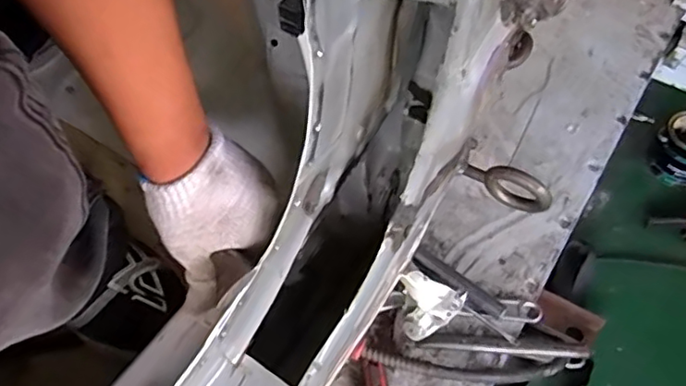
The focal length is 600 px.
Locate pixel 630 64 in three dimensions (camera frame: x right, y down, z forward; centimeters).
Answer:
(61.5, -27.6, 129.0)

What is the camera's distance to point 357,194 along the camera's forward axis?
2.164 ft

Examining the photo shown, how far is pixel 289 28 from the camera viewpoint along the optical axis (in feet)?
1.148

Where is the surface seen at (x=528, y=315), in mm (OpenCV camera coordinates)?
(296, 195, 959)

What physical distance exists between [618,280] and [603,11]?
66.8cm

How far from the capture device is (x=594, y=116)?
3.862ft

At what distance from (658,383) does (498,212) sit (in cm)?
72.8

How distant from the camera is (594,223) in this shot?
1.617 m

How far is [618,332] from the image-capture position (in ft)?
4.817

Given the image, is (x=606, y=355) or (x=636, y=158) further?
(x=636, y=158)

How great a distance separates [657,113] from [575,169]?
2.359 feet

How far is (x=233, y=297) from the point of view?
429 millimetres

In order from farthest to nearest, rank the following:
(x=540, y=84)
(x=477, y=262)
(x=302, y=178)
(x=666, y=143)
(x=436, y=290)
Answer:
(x=666, y=143) → (x=540, y=84) → (x=477, y=262) → (x=436, y=290) → (x=302, y=178)

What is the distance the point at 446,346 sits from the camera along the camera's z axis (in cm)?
92.8

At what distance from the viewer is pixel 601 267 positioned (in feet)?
5.098

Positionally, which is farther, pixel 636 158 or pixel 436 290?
pixel 636 158

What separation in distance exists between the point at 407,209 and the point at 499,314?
55.0 cm

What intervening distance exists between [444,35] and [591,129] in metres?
0.769

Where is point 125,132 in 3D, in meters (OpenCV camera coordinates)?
(-0.145, -0.040, 0.402)

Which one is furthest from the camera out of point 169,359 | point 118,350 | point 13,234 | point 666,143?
point 666,143

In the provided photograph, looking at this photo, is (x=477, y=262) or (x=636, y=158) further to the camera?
(x=636, y=158)

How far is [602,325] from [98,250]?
4.374 feet

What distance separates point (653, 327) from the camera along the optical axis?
4.839ft
